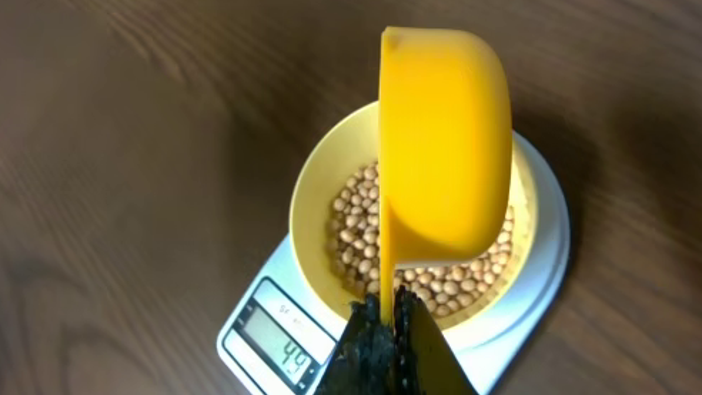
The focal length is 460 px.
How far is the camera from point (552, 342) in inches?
9.94

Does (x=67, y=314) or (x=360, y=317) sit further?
(x=67, y=314)

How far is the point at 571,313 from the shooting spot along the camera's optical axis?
253 mm

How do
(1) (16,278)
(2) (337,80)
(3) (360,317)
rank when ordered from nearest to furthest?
(3) (360,317) < (2) (337,80) < (1) (16,278)

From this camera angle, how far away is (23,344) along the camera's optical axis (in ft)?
1.30

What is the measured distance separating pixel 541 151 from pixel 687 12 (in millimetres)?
131

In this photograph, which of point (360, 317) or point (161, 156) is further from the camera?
point (161, 156)

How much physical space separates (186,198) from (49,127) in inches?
8.19

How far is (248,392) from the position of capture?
31.0cm

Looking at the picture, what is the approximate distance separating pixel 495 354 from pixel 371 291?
0.07m

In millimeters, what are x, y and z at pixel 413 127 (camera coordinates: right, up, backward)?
(13, 14, -94)

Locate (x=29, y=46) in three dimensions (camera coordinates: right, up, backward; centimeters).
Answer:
(-36.8, 17.4, -54.0)

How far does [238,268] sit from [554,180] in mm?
223

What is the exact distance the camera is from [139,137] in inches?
16.73

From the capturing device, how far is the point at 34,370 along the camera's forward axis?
15.08 inches

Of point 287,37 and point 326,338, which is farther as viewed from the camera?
point 287,37

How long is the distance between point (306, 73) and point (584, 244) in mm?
244

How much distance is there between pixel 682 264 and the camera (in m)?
0.24

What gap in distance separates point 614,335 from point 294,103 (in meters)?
0.27

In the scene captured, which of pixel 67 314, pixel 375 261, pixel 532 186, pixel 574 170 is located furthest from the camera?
pixel 67 314

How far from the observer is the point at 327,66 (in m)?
0.37

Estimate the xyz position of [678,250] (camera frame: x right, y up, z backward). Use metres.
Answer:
(0.179, -0.029, -0.242)

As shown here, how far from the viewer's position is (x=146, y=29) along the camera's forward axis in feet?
1.55
